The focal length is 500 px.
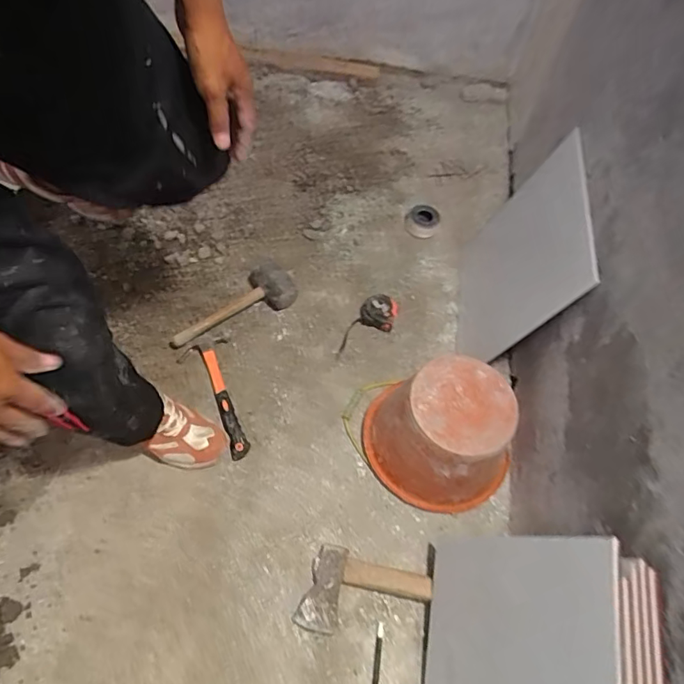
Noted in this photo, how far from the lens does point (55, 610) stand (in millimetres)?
832

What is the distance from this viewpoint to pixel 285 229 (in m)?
1.33

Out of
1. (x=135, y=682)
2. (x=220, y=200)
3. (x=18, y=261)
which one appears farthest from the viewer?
(x=220, y=200)

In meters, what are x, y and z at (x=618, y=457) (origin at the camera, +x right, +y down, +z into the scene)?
(0.357, 0.150, 0.655)

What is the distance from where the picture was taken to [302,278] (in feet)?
4.07

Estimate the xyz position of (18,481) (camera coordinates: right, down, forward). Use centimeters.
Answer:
(-61.5, 26.4, 93.9)

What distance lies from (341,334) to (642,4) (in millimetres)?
796

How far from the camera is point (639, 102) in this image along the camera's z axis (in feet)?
2.64

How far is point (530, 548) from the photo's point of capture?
87.1cm

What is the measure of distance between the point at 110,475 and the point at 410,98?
1476mm

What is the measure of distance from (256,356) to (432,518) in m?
0.50

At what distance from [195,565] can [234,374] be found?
1.273ft

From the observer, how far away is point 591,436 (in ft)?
2.39

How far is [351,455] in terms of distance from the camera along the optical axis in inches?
39.87

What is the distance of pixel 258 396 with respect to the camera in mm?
1067

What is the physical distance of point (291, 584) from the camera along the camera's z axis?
870 millimetres

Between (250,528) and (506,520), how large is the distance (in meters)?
0.48

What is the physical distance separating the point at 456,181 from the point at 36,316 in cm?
126.3

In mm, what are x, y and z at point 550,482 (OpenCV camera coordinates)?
(345, 234, 836)

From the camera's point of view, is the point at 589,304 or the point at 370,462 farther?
the point at 370,462

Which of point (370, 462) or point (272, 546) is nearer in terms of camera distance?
point (272, 546)

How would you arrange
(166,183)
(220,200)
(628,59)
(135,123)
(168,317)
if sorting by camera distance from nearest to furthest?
(135,123) → (166,183) → (628,59) → (168,317) → (220,200)
